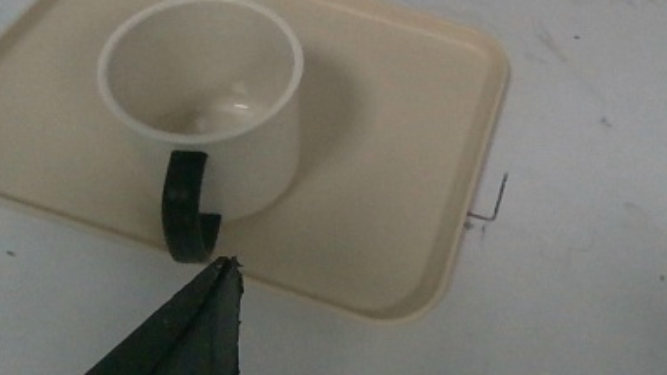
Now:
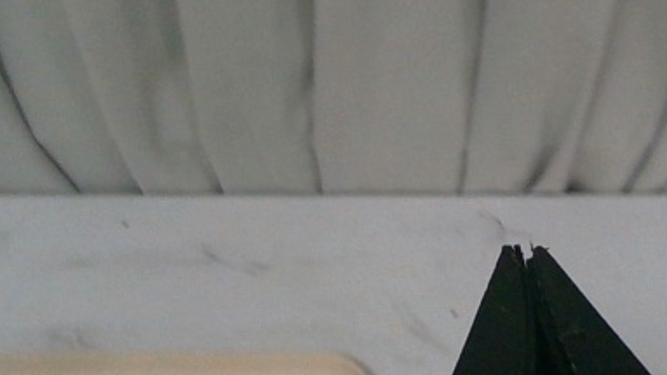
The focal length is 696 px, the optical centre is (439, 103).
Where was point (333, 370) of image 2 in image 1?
[476, 45]
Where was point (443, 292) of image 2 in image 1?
[571, 20]
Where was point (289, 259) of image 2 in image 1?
out of view
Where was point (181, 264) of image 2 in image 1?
out of view
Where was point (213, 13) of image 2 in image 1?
out of view
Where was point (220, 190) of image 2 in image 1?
out of view
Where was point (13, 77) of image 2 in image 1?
out of view
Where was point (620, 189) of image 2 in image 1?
out of view
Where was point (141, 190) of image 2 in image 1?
out of view
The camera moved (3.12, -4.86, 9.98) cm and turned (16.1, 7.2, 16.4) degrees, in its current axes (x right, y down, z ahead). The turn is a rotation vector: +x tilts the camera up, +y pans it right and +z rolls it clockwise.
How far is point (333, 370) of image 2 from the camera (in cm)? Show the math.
In image 1: (476, 45)
Lens distortion: small
Corrected for the turn = (476, 45) rotated by (-16.1, -7.2, -16.4) degrees = (399, 245)
Disparity in y = 245 - 370 = -125 px
Pixels from centre = 245 - 103 = 142 px
Depth = (focal length * move down - pixels from centre * move ahead) / disparity = (696 * (-4.86) - 142 * 9.98) / (-125) = (-3382.56 - 1417.16) / (-125) = -4799.72 / (-125) = 38.4 cm
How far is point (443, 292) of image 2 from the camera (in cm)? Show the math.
In image 1: (571, 20)
Lens distortion: small
Corrected for the turn = (571, 20) rotated by (-16.1, -7.2, -16.4) degrees = (482, 193)
Disparity in y = 193 - 292 = -99 px
Pixels from centre = 193 - 103 = 90 px
Depth = (focal length * move down - pixels from centre * move ahead) / disparity = (696 * (-4.86) - 90 * 9.98) / (-99) = (-3382.56 - 898.2) / (-99) = -4280.76 / (-99) = 43.2 cm
